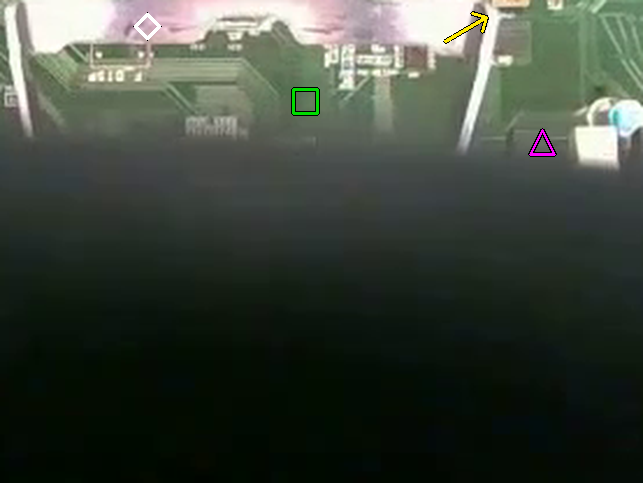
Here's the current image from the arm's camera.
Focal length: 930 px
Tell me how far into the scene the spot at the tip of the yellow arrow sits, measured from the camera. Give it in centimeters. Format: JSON {"answer_cm": 16.6}
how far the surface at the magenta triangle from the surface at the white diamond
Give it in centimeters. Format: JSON {"answer_cm": 7.3}
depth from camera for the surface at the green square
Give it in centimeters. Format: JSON {"answer_cm": 16.4}
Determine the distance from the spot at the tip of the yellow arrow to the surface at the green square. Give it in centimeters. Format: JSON {"answer_cm": 3.5}
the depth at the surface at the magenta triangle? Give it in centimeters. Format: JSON {"answer_cm": 16.9}
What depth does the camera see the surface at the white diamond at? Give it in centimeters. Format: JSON {"answer_cm": 15.9}
